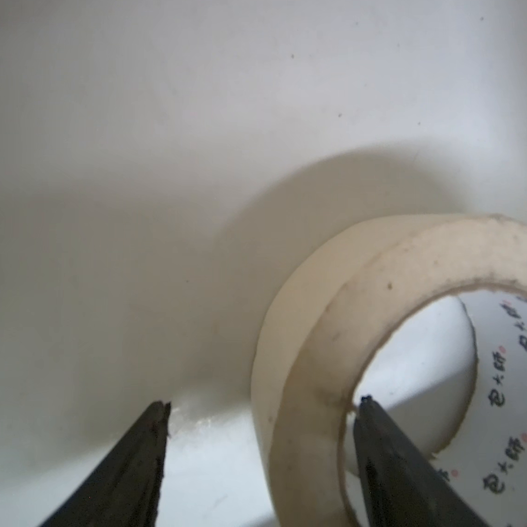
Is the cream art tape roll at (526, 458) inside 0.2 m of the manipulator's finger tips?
Yes
